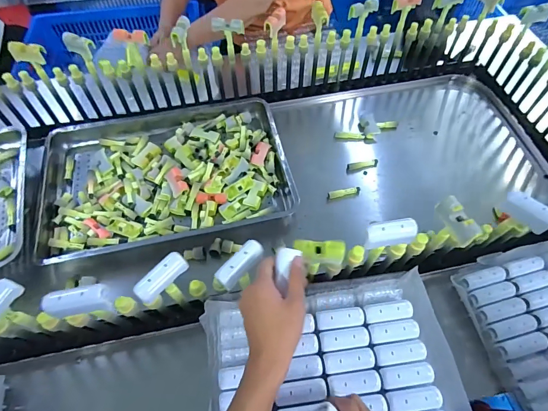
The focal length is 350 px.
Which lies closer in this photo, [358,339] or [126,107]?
[358,339]

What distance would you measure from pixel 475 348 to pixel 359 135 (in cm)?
56.6

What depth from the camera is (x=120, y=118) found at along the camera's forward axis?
960 mm

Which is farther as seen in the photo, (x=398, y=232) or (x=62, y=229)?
(x=62, y=229)

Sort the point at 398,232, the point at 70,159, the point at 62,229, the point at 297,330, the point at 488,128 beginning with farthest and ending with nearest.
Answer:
the point at 488,128 > the point at 70,159 > the point at 62,229 > the point at 398,232 > the point at 297,330

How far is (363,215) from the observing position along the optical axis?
851 mm

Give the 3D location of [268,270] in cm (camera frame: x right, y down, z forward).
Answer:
(-0.7, 8.6, 45.6)

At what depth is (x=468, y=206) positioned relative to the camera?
40.71 inches

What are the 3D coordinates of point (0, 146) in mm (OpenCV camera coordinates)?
(-683, -148, 870)

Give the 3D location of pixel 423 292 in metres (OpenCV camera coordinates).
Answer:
(0.246, 0.143, 0.565)

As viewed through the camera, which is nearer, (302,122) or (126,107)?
(126,107)

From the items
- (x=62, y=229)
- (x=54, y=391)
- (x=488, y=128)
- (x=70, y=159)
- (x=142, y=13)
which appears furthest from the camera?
(x=142, y=13)

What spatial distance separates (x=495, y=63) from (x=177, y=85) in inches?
35.20

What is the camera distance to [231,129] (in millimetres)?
957

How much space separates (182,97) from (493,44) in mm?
881

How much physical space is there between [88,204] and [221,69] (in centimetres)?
47.9

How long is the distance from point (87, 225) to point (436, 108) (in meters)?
1.07

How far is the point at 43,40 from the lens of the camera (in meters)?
1.38

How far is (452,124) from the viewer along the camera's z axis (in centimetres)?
109.2

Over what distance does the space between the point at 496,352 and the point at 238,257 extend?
511 millimetres

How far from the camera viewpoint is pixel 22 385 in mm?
661

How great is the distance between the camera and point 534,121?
91.3 cm

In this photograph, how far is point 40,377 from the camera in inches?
26.73
